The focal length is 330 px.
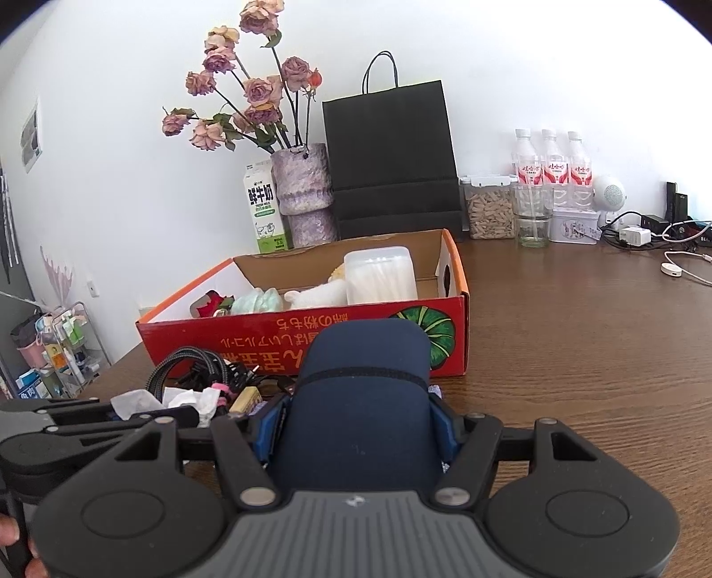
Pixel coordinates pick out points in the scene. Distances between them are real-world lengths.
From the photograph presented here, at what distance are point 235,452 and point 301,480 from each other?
2.8 cm

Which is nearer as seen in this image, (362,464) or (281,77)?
(362,464)

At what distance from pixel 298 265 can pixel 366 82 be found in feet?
1.50

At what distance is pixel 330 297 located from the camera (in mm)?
338

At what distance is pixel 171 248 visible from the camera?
0.98 meters

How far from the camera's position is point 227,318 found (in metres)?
0.26

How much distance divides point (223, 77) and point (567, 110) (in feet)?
2.81

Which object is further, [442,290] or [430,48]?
[430,48]

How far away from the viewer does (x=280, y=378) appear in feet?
0.93

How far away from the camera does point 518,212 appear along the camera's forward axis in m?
0.54

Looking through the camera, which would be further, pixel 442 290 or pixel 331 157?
pixel 331 157

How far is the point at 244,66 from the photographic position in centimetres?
63.5

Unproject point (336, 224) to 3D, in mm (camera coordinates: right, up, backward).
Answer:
(-46, 222, -741)

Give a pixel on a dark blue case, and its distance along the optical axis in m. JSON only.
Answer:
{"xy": [361, 400], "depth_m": 0.113}

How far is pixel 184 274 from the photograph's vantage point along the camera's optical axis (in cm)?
101.7

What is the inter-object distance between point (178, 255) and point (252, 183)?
0.47 m

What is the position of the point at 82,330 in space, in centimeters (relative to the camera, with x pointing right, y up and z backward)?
(-140.5, -4.5, -126.3)

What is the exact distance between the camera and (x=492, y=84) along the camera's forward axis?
53.0 centimetres

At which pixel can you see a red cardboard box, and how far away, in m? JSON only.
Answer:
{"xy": [248, 347], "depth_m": 0.277}
